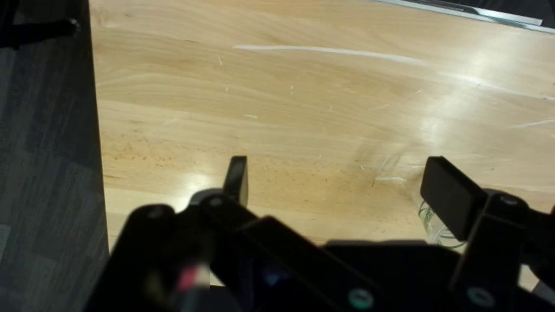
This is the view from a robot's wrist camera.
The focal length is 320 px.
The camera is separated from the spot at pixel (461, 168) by 0.446 meters.
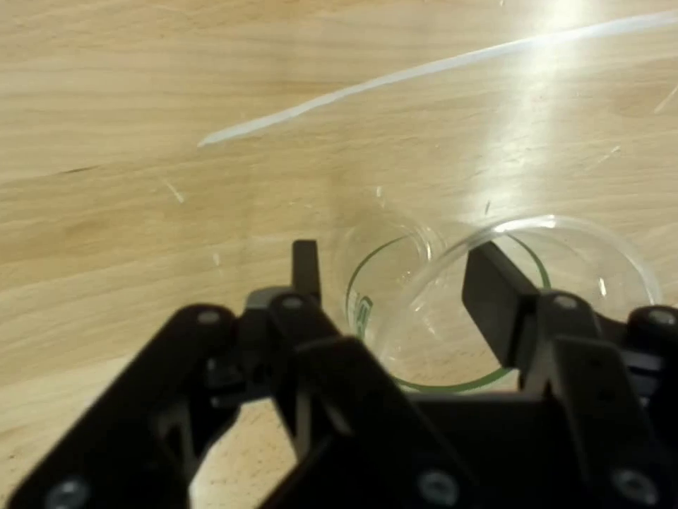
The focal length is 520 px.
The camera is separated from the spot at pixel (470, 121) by 0.244 meters.
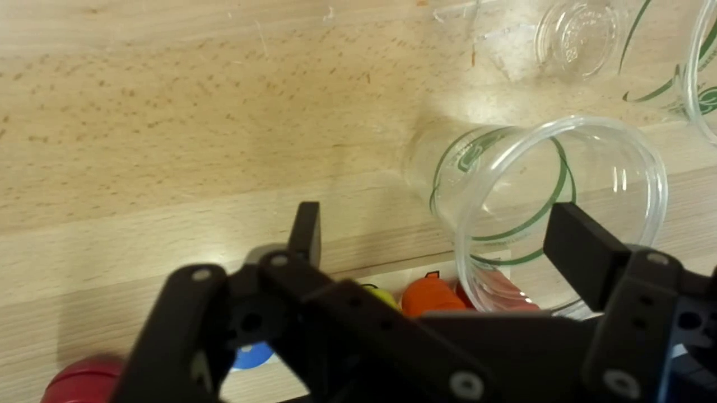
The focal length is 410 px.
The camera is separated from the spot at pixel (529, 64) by 0.260 meters.
